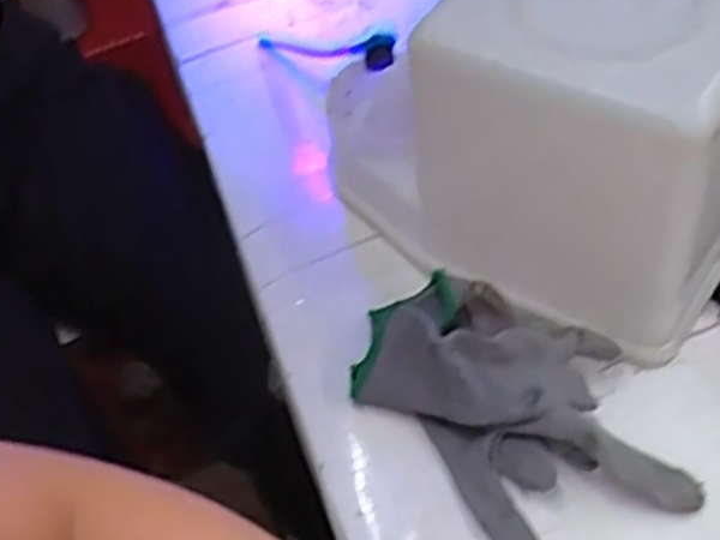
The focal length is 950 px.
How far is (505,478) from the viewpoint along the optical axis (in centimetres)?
46.8

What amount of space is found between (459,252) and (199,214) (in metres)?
0.360

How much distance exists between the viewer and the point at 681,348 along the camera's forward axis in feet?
1.682

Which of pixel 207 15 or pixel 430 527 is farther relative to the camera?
pixel 207 15

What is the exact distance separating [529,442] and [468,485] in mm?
37

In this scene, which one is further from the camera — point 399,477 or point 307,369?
point 307,369

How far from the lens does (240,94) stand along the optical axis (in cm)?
71.6

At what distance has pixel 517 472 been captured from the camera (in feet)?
1.533

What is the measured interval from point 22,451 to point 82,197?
53.6 centimetres

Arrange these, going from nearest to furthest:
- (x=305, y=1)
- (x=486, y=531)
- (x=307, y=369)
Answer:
(x=486, y=531) → (x=307, y=369) → (x=305, y=1)

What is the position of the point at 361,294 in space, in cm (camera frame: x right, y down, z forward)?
(0.1, 1.5, 56.6)

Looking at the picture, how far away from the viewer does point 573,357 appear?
1.624 ft

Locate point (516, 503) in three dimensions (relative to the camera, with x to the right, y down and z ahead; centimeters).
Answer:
(7.7, 11.4, 46.1)

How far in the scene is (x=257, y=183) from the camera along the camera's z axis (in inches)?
25.34

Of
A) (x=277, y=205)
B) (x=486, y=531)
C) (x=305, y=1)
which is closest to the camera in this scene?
(x=486, y=531)

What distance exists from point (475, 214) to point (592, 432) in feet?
0.513

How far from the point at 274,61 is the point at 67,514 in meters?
0.509

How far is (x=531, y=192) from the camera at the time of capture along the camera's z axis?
545 millimetres

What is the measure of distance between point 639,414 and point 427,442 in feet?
0.362

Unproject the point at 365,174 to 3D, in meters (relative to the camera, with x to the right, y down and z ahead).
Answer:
(0.003, -0.057, 0.579)

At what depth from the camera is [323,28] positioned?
77.1cm

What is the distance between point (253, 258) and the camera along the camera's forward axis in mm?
595

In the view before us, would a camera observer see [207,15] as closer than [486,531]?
No
